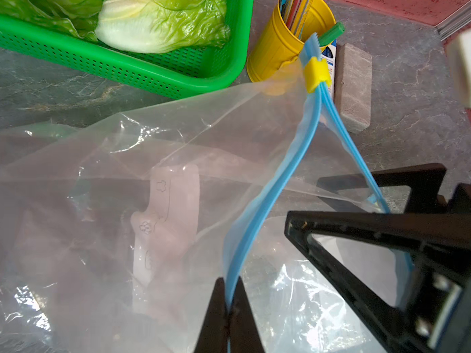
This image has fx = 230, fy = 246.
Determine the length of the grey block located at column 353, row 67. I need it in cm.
around 16.8cm

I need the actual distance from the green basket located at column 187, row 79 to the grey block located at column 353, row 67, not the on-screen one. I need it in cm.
around 35.0cm

